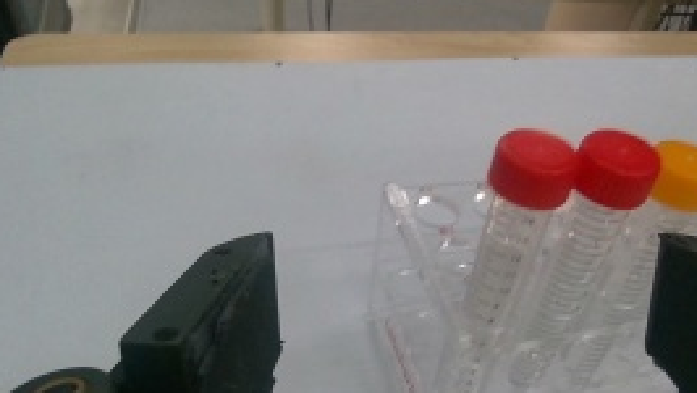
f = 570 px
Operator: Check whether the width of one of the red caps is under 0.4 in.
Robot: No
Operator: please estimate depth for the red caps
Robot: About 5 in
